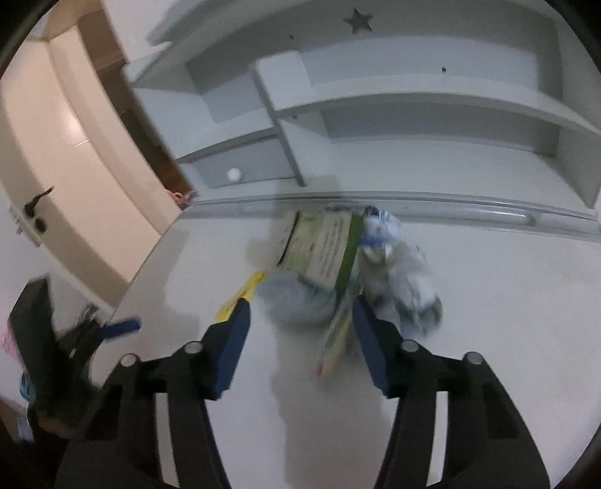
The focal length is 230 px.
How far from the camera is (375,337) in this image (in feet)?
0.279

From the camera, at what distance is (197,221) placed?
1.281ft

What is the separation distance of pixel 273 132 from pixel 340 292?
23.1cm

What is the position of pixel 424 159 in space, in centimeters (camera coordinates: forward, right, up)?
(29.9, 18.1, 12.9)

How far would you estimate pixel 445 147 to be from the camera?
30.5 centimetres

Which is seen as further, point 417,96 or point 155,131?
point 155,131

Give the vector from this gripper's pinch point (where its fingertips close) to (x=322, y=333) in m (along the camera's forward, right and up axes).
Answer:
(0.060, 0.015, -0.039)

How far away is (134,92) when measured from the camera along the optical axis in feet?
0.856

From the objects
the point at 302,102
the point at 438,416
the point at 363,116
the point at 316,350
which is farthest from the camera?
the point at 363,116

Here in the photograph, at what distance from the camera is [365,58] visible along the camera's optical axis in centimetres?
26.3

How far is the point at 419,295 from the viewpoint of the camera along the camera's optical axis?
15.0 centimetres

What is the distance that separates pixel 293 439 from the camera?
132 mm

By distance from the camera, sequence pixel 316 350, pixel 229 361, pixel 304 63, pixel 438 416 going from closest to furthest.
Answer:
pixel 229 361, pixel 438 416, pixel 316 350, pixel 304 63

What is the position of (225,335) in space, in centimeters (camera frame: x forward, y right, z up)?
(8.6, -3.2, -3.7)

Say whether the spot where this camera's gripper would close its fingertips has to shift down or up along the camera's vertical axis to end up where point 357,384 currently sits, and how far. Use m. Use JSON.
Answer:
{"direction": "down", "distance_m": 0.069}

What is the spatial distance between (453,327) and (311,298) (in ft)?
0.397

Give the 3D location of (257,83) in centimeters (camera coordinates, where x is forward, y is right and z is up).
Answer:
(22.6, -5.6, 19.4)

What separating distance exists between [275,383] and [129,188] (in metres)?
1.384

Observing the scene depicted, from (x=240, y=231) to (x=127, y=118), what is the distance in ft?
12.514

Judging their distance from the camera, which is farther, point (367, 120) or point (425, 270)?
point (367, 120)

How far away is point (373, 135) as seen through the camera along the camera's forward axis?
14.58 inches

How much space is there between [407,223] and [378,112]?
0.733 feet

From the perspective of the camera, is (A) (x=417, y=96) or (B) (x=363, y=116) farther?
(B) (x=363, y=116)

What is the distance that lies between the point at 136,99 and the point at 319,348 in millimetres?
481

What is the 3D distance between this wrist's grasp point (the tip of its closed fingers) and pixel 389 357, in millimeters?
64

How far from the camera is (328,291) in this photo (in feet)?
0.595

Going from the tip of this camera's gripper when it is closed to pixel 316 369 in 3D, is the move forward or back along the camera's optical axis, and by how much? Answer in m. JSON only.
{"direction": "forward", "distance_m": 0.040}
